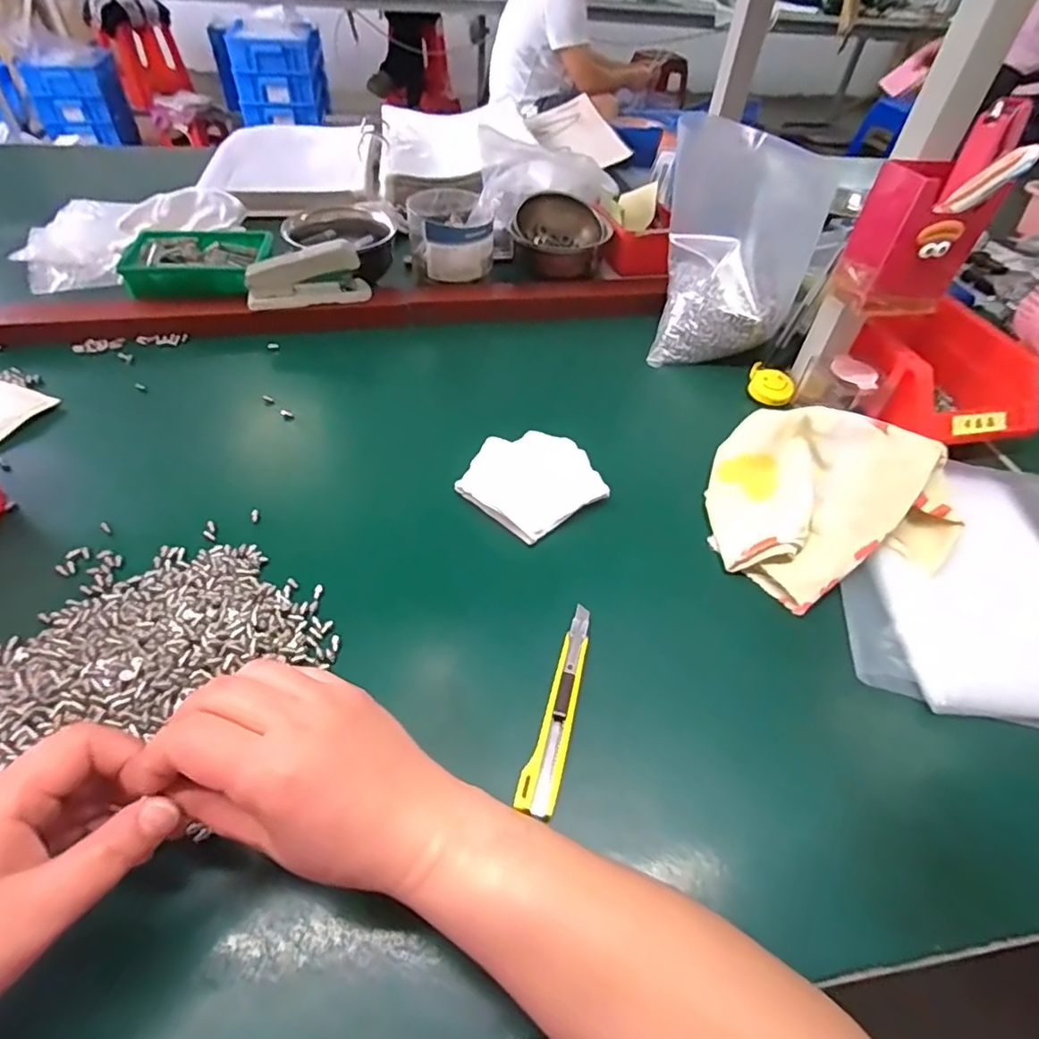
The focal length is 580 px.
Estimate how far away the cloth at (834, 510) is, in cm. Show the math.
Edges: (708, 519), (962, 521)
Physical span across the view ≈ 19.0 cm
Span in pixels = √((962 - 708)² + (521 - 519)²) = 254 px
Depth = focal length · physical span / span in pixels = 580 · 19.0 / 254 = 43.4 cm
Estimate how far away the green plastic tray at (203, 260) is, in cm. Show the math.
Edges: (121, 256), (271, 254)
Physical span across the view ≈ 16.6 cm
Span in pixels = √((271 - 121)² + (256 - 254)²) = 150 px
Depth = focal length · physical span / span in pixels = 580 · 16.6 / 150 = 64.2 cm
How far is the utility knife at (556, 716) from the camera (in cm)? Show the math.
Edges: (583, 607), (531, 816)
Physical span across the view ≈ 13.1 cm
Span in pixels = √((583 - 531)² + (816 - 607)²) = 215 px
Depth = focal length · physical span / span in pixels = 580 · 13.1 / 215 = 35.3 cm
